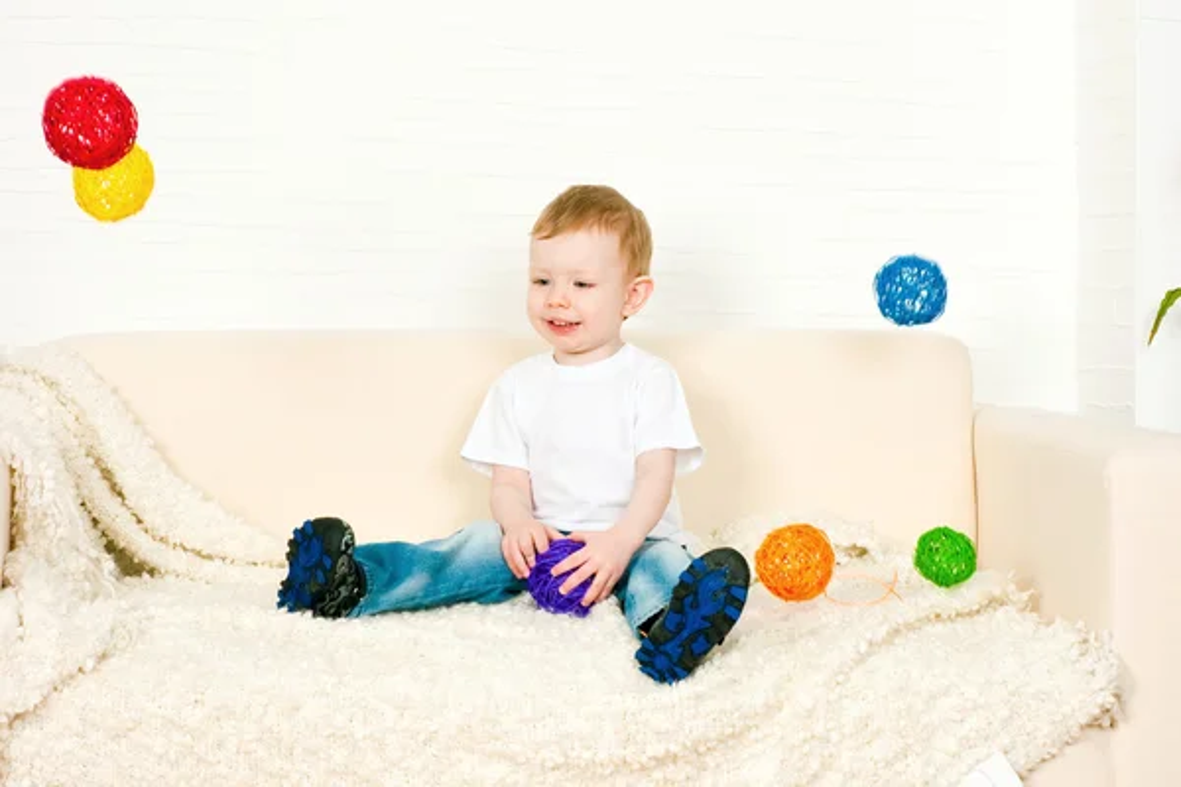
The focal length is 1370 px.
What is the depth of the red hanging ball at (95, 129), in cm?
153.0
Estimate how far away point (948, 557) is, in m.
1.806
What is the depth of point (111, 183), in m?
1.582
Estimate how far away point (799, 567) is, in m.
1.667
